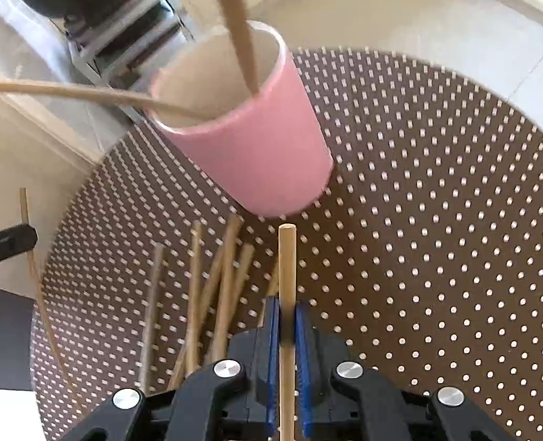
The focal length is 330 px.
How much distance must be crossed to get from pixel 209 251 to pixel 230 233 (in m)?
0.023

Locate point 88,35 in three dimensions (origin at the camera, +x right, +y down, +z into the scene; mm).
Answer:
(-465, -466, 626)

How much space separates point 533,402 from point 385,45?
1.340 metres

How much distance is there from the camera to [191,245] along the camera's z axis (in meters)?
0.249

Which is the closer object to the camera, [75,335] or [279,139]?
[279,139]

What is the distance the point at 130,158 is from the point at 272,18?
1489 mm

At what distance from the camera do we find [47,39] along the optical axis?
0.719 metres

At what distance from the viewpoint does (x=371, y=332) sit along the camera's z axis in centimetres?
18.3

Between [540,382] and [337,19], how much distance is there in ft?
5.108

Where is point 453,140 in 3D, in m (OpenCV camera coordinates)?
(0.135, -0.060, 0.209)

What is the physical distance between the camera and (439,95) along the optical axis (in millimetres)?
223

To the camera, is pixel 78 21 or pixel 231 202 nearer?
pixel 231 202

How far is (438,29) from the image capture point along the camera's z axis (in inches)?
42.52

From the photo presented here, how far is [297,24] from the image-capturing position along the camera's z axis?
135.0 centimetres

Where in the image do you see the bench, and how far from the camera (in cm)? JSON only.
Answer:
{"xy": [470, 252], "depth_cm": 17.8}

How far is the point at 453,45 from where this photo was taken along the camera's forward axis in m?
1.029

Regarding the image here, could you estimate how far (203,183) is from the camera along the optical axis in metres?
0.268

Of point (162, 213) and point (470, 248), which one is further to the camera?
point (162, 213)
